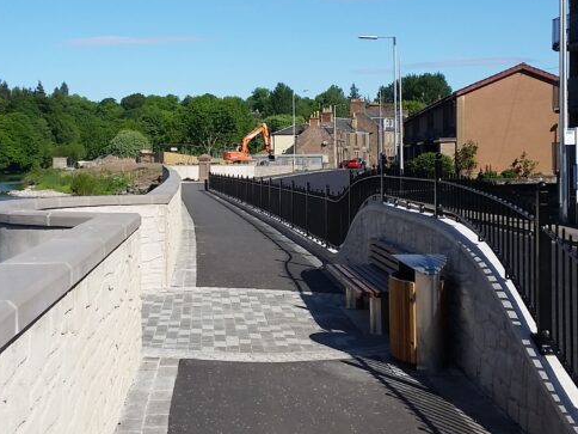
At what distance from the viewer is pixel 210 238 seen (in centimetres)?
2192

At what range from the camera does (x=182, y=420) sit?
7.20 meters

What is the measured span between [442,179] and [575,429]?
16.7 feet

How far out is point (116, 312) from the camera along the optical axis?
6.64 m

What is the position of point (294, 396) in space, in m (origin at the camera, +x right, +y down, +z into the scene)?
(0.04, 1.64, 8.00)

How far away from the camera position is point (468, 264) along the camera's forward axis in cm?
876

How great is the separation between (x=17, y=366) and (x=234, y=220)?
81.6 ft

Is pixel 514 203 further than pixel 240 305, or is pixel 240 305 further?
pixel 240 305

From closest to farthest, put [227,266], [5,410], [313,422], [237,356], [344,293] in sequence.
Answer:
[5,410], [313,422], [237,356], [344,293], [227,266]

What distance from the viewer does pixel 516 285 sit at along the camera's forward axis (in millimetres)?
7932

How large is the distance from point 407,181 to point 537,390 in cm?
613

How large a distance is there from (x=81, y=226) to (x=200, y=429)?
1.90 meters

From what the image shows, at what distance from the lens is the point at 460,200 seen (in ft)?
33.5

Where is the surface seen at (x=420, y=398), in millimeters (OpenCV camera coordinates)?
(1195, 1650, 8026)

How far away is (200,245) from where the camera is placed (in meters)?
20.2

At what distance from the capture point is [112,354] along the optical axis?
6.47 metres

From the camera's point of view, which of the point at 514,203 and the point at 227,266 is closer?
the point at 514,203

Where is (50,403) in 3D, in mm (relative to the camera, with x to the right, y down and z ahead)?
(-1158, 904, 4154)

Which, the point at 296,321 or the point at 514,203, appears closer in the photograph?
the point at 514,203

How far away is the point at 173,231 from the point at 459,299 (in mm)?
9113

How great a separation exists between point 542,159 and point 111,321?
49517mm

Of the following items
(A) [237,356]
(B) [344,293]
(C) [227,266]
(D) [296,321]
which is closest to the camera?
(A) [237,356]

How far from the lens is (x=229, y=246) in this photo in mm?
20024
